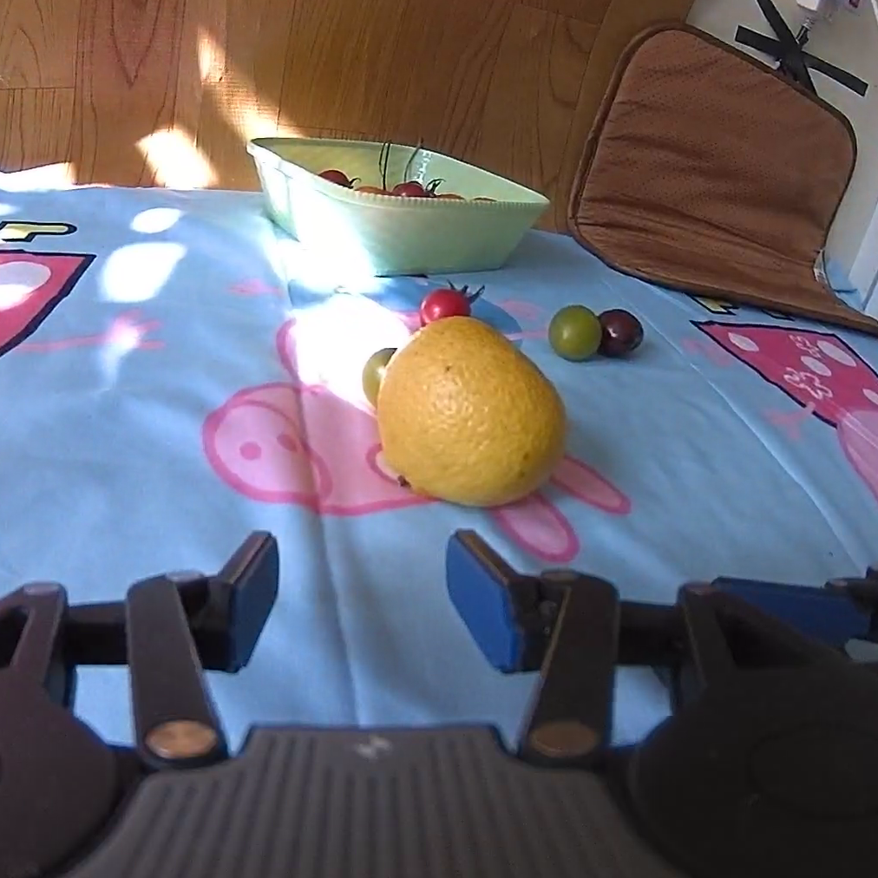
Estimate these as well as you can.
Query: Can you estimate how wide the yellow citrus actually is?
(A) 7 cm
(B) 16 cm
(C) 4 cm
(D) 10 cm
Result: (A) 7 cm
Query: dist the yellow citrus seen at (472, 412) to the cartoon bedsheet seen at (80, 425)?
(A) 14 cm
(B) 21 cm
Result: (A) 14 cm
